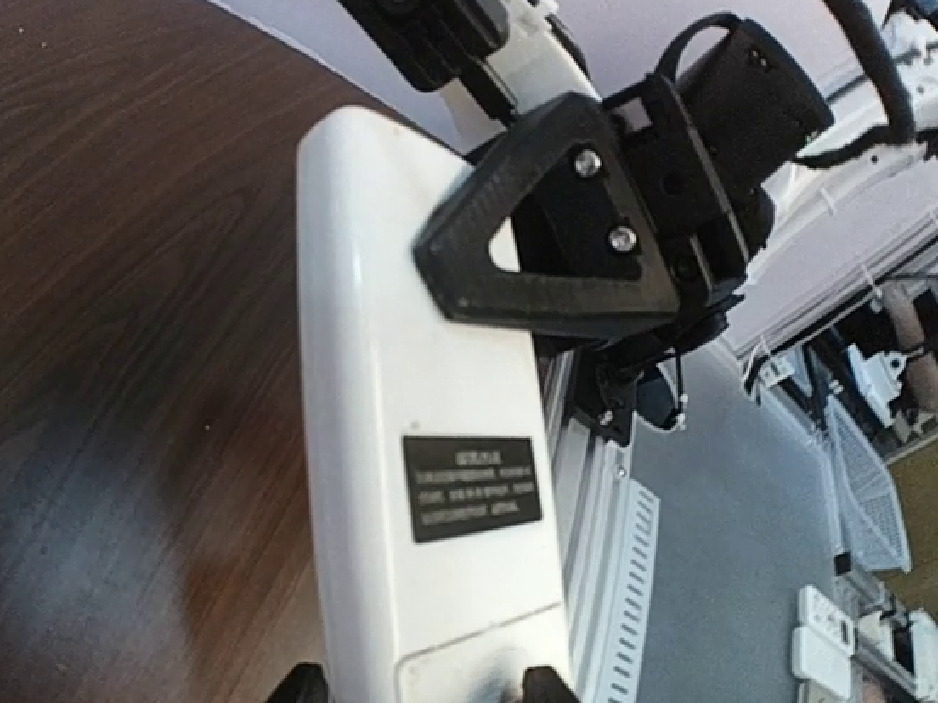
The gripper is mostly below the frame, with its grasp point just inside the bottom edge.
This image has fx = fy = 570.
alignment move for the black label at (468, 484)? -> 7 mm right, 34 mm up
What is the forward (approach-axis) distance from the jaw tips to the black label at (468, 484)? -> roughly 17 mm
